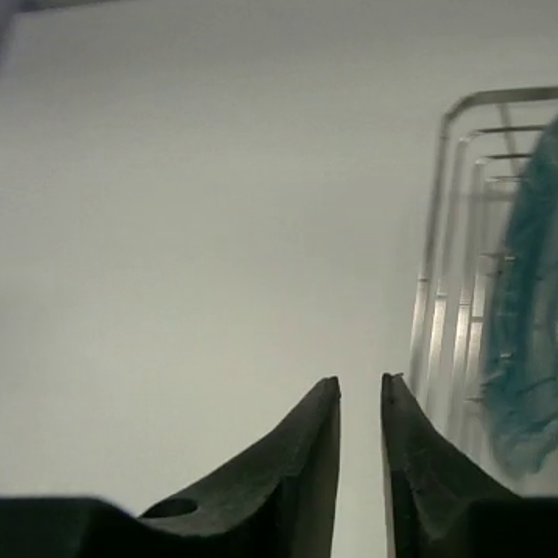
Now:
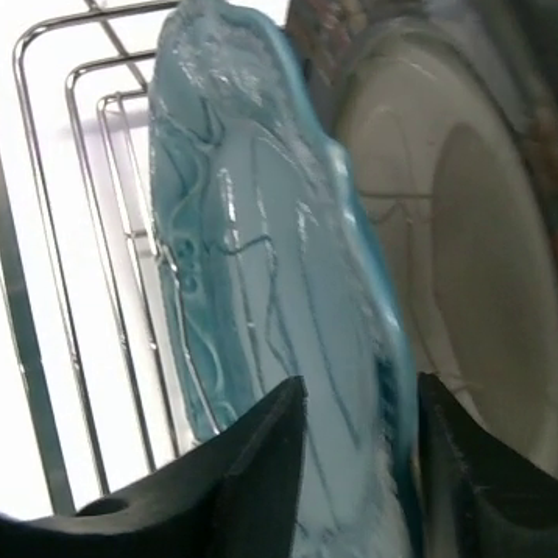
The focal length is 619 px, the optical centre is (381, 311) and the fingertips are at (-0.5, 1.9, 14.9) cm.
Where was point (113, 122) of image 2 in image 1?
[492, 195]
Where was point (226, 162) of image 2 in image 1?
[552, 212]
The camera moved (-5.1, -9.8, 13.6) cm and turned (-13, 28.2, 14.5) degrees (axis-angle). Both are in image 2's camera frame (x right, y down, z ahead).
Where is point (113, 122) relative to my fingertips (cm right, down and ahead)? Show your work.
Same point in image 1: (492, 195)
Lens distortion: small
With the camera's turn undone = (492, 195) rotated by (13, -28.2, -14.5) degrees = (120, 43)
Shift in y = 43 − 122 = -79 px
Pixels from centre = 43 − 311 = -268 px
Depth = (focal length × move down − pixels from centre × move ahead) / shift = (619 × (-9.8) − (-268) × 13.6) / (-79) = (-6066.2 − (-3644.8)) / (-79) = -2421.4 / (-79) = 30.7 cm
Right of the camera ≈ -13.5 cm
Down from the camera ≈ -9.5 cm
From the fingertips = (right, down, depth) − fingertips = (-13.5, -9.5, 30.7) − (-0.5, 1.9, 14.9) = (-13.0, -11.4, 15.8) cm
If I closed now, would that point be between the fingertips? no
